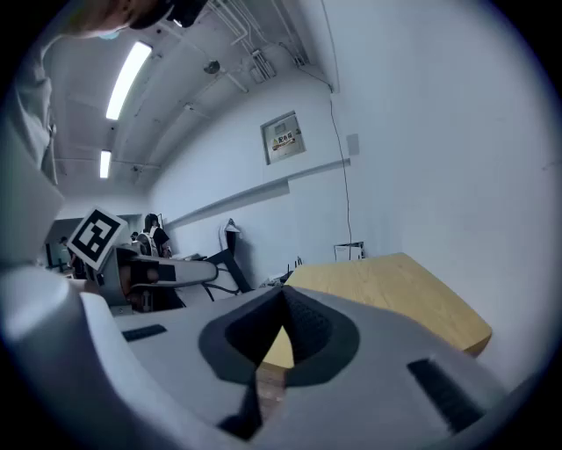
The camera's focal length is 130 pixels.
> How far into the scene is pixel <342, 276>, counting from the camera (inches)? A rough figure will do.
The camera sees pixel <342, 276> at a depth of 20 in.
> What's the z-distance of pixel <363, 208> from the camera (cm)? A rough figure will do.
From the viewpoint of this photo, pixel <363, 208> is 109 cm away.
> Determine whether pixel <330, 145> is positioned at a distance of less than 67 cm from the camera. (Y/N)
N
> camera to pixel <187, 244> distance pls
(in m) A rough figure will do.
From where the picture was taken, pixel <187, 244> is about 2.38 m away.
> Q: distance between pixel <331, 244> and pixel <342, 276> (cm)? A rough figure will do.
The distance separating pixel <331, 244> and pixel <342, 276> is roughly 76 cm.
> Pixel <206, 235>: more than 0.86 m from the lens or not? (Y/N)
Y
